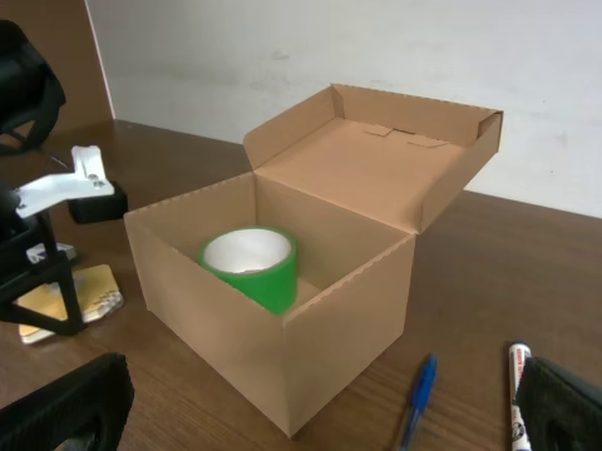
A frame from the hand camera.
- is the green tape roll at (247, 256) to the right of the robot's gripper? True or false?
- False.
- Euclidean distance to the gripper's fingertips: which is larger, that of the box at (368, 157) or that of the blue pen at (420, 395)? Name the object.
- The box.
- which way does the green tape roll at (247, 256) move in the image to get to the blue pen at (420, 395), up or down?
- Down.
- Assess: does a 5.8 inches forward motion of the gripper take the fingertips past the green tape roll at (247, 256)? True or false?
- False.
